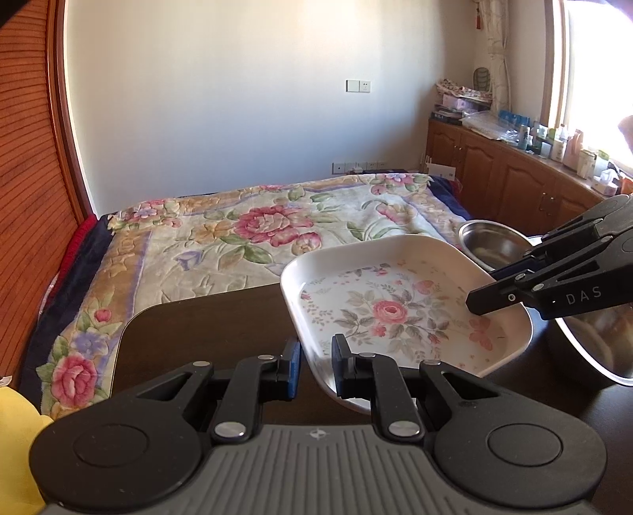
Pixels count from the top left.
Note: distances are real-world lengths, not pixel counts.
[request] What is the direct line distance between pixel <305, 24> and pixel <146, 70>? Roughly is fine. Tell me briefly.
[reply] About 1.02 m apart.
[request] Where in the image do you see a floral plate, and how far from the camera (in m)?
[reply] <400, 313>, 0.19 m
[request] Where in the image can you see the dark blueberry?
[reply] This photo doesn't show any dark blueberry.
[request] Locate the dark table and estimate the distance from the camera (m).
[reply] <222, 317>, 0.28 m
